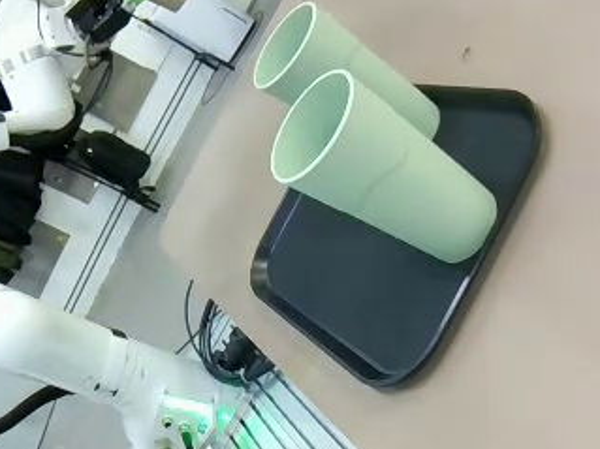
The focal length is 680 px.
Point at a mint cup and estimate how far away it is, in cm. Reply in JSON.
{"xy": [343, 151], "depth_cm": 41.7}
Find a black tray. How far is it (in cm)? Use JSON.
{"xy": [371, 297], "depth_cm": 58.7}
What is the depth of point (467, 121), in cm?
56.8
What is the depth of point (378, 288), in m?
0.585
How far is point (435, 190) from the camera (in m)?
0.457
